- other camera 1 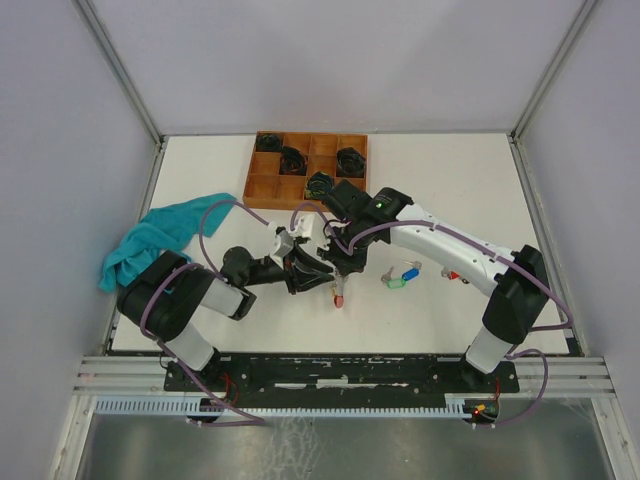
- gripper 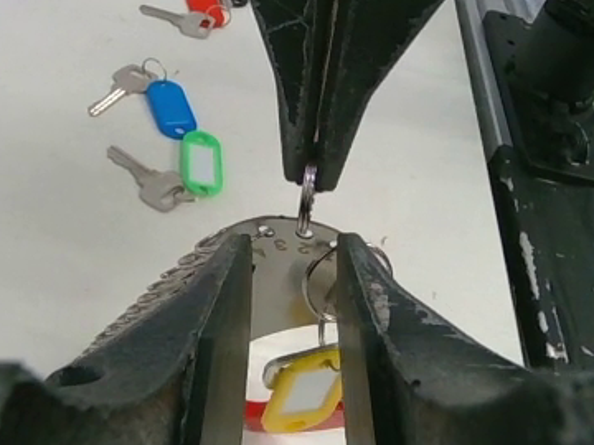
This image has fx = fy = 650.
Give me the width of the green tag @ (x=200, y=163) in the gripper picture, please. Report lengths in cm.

2

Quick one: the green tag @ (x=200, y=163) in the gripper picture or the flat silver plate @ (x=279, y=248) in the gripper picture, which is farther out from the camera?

green tag

